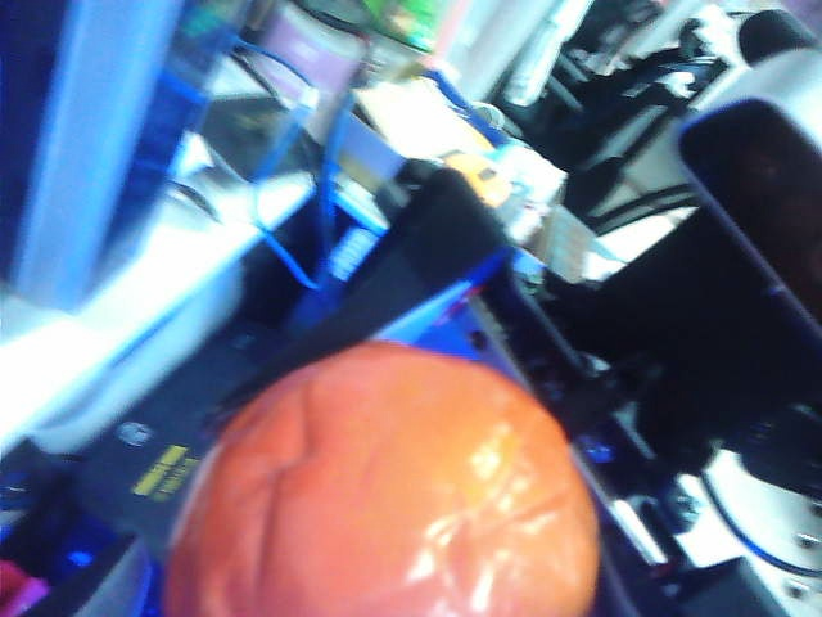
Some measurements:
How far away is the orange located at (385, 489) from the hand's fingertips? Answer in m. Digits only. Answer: 0.022
